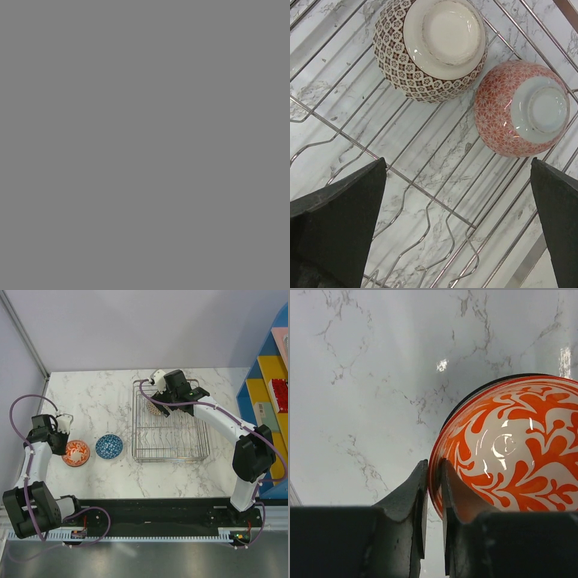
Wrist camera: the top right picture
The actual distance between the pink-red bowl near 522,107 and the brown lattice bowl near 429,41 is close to 0.11 m.
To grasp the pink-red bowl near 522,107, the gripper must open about 0.10 m.
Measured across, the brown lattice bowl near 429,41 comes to 0.10 m.
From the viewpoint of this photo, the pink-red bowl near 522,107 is 0.26 m away.
